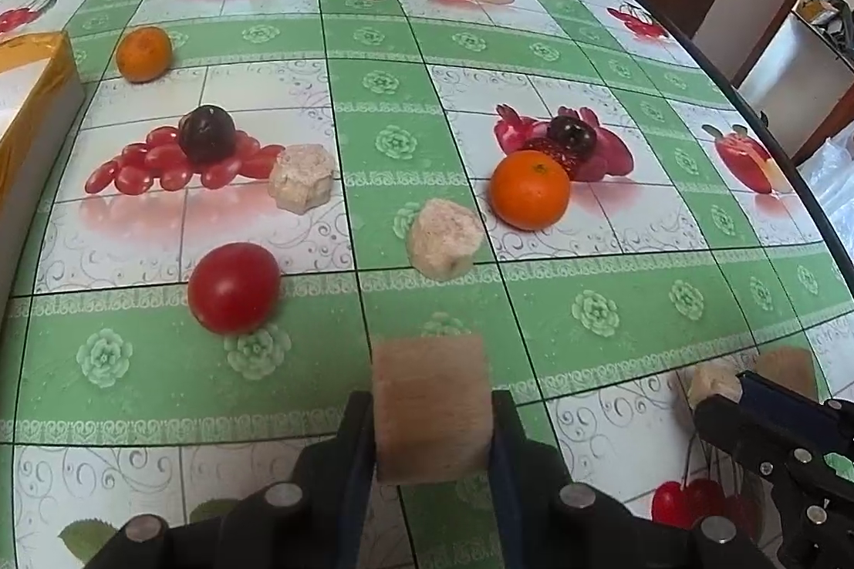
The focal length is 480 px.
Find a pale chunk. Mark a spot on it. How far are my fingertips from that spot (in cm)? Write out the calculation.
Where the fingertips would meet: at (426, 405), depth ~ 13.1 cm
Pale chunk: at (445, 239), depth ~ 17.6 cm
Ahead = object depth - fingertip depth = 17.6 - 13.1 = 4.5 cm
Right of the fingertips ~ 0.7 cm
Down from the fingertips ~ -5.1 cm
Straight-line distance = sqrt(ahead**2 + right**2 + down**2) = sqrt(4.5**2 + 0.7**2 + (-5.1)**2) = 6.8 cm
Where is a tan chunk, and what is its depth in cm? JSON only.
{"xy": [432, 407], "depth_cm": 10.1}
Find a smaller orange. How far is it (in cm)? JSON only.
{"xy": [144, 54], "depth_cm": 19.4}
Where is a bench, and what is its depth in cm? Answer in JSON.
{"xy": [590, 322], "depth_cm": 18.8}
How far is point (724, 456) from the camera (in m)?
0.166
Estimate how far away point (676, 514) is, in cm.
14.9
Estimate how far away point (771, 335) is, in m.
0.210
